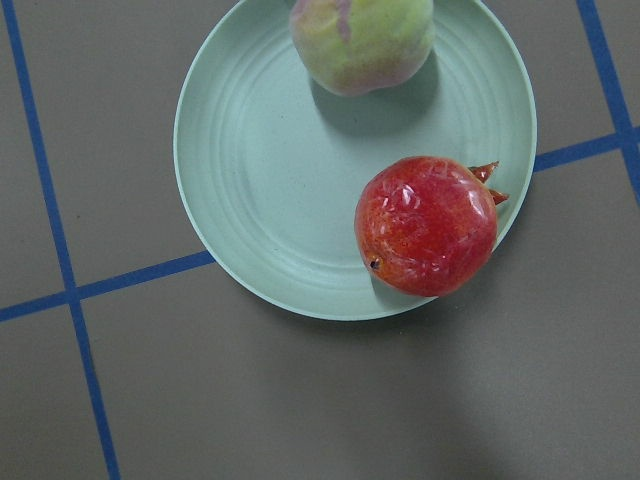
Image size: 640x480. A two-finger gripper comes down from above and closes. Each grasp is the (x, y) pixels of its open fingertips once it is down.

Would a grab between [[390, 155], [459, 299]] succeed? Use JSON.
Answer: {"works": true}

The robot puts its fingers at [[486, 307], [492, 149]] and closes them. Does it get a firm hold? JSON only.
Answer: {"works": false, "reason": "slips"}

